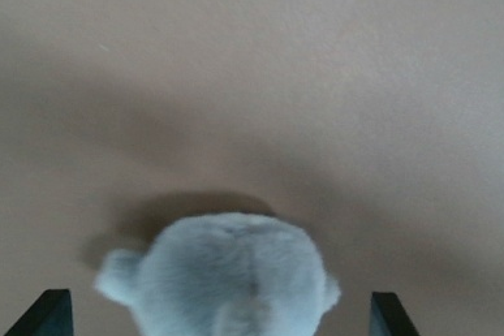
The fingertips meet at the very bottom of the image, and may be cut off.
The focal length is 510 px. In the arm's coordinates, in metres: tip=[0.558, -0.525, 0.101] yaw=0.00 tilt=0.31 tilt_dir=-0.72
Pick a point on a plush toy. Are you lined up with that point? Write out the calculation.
Plush toy: pixel (229, 293)
Spot straight below the gripper: (193, 225)
Offset right in the image ≈ 0.011 m
Offset up in the image ≈ -0.019 m
Image right, in the arm's axes = (cos(yaw), sin(yaw)) = (cos(0.00), sin(0.00)) = (1.000, 0.000)
Image up, in the arm's axes = (-sin(yaw), cos(yaw)) = (0.000, 1.000)
Move = offset right × image right + offset up × image up = 0.011 × (1.000, 0.000) + (-0.019) × (0.000, 1.000) = (0.011, -0.019) m
New position = tip + move = (0.558, -0.525) + (0.011, -0.019) = (0.569, -0.544) m
Distance to move = √(0.011² + (-0.019)²) = 0.022 m
Lined up (within 0.02 m)? 0.022 ≥ 0.02, so no
